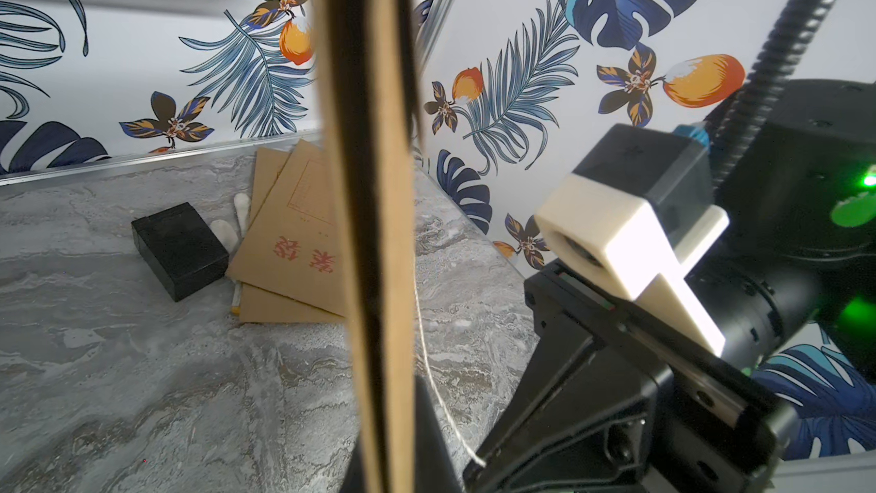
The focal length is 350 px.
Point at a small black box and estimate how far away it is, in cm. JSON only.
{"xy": [181, 251], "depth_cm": 42.6}
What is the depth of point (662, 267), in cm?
11.3
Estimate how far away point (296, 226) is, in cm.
56.3
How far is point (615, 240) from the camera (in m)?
0.097
